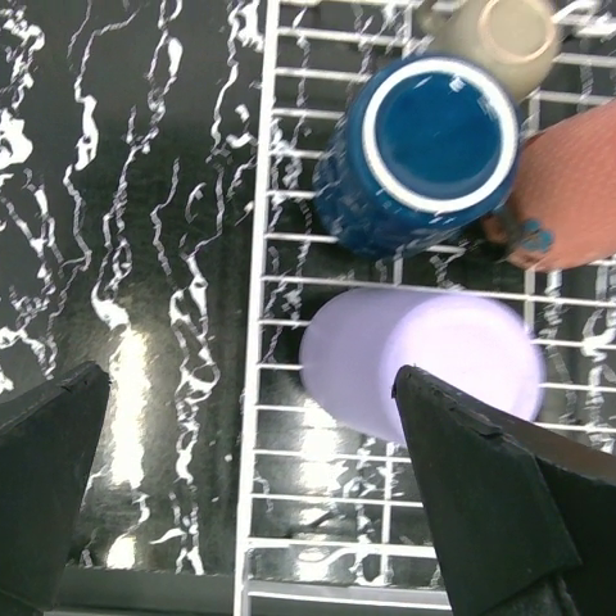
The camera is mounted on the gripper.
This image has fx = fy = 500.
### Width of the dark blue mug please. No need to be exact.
Roughly 8 cm.

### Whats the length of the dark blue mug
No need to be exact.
Roughly 11 cm.

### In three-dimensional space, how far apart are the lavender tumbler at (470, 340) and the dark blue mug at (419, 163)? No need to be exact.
Roughly 9 cm.

